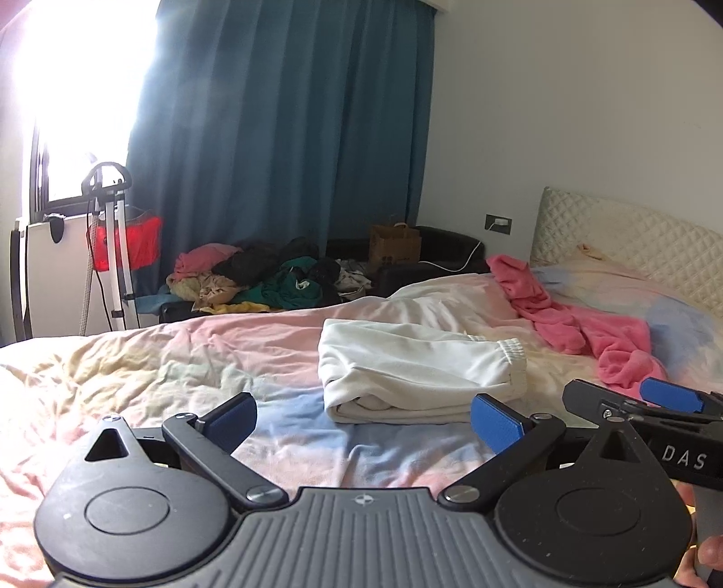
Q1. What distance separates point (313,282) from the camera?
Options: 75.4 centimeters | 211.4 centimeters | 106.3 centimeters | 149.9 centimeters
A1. 149.9 centimeters

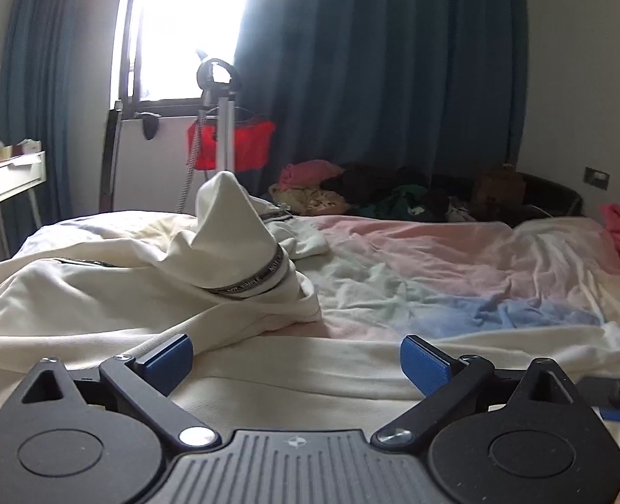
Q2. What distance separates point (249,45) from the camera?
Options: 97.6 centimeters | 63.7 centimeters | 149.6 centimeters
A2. 149.6 centimeters

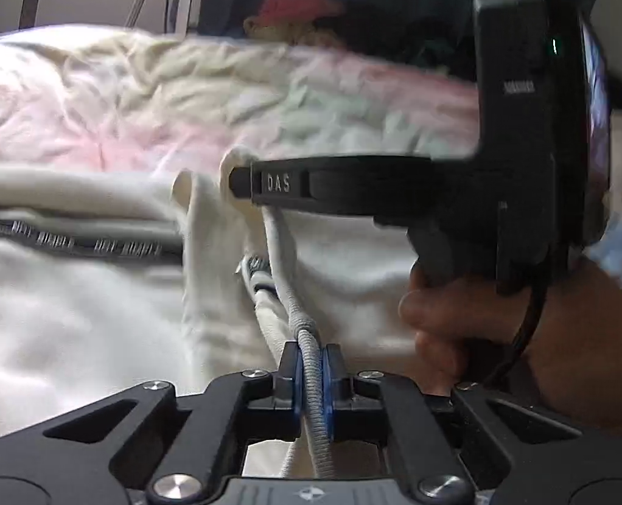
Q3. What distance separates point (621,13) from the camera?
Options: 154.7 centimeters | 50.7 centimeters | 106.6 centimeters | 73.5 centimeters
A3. 154.7 centimeters

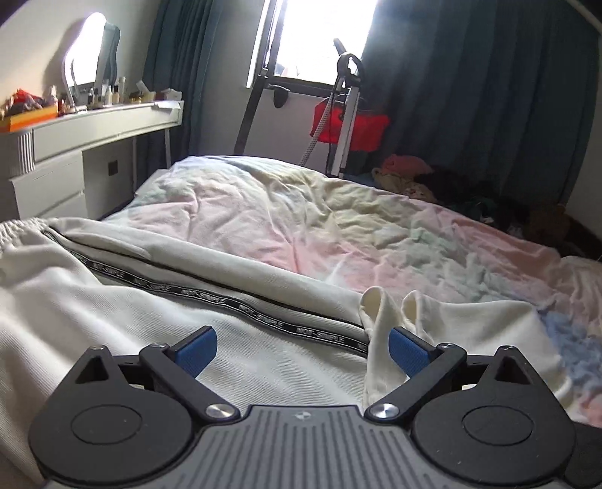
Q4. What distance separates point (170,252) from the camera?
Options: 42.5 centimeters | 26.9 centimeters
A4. 26.9 centimeters

